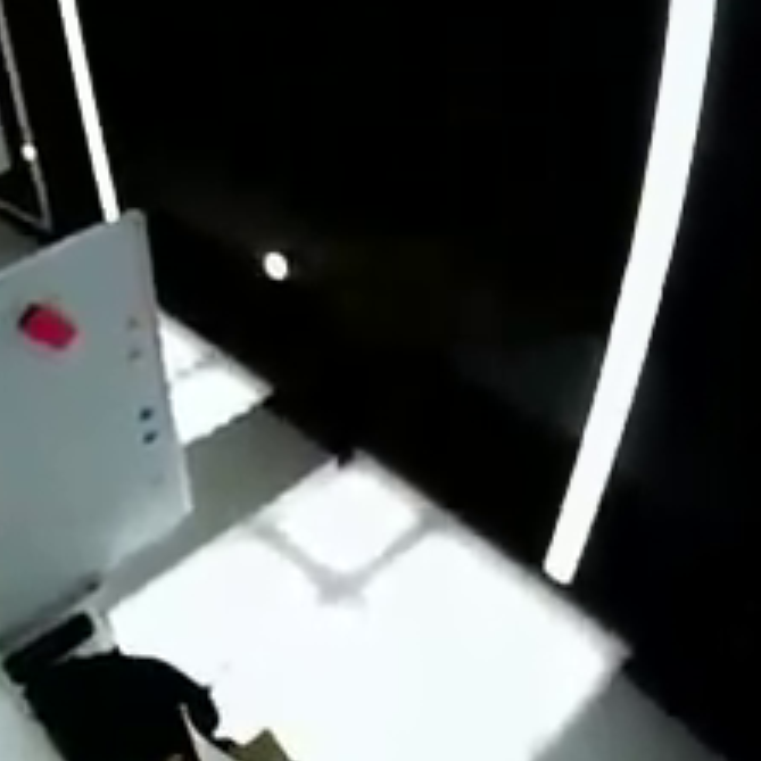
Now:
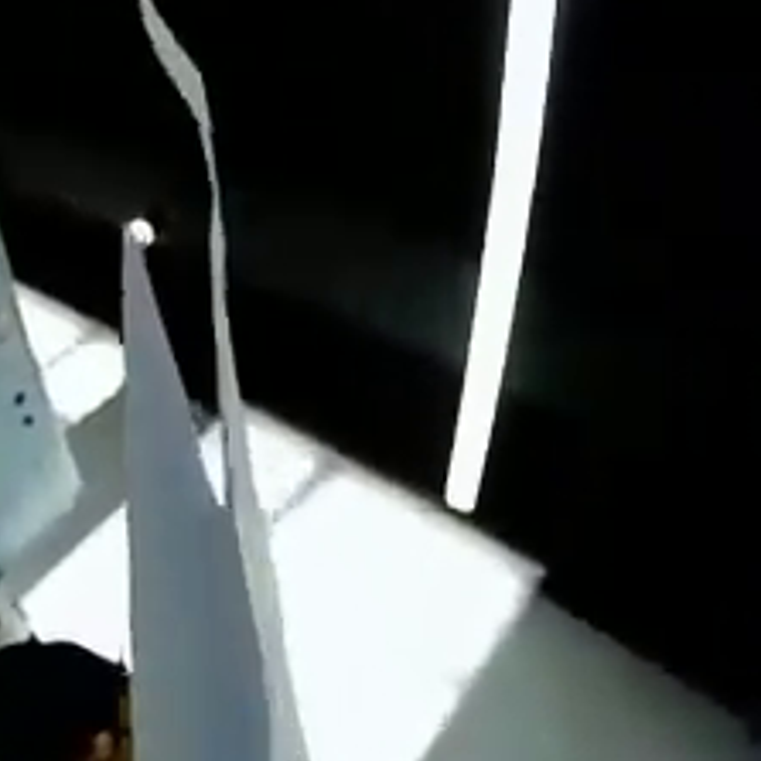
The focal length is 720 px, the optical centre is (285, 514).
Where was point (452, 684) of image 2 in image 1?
[526, 748]
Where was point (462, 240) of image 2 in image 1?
[592, 313]
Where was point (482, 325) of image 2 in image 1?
[602, 402]
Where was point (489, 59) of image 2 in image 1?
[633, 134]
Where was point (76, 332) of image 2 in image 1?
[195, 357]
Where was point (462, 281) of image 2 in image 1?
[586, 355]
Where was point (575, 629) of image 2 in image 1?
[651, 712]
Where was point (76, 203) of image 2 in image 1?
[216, 229]
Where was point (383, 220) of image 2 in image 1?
[516, 283]
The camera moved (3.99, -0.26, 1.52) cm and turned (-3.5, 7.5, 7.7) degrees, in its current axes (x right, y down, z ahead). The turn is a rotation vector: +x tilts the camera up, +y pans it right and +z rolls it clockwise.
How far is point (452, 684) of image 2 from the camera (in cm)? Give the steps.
Same point in image 1: (526, 748)
Lens distortion: too large to triangulate
Estimated depth ≈ 284.0 cm
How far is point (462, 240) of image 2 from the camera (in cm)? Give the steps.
Same point in image 1: (592, 313)
Lens distortion: too large to triangulate
Estimated depth ≈ 256.7 cm
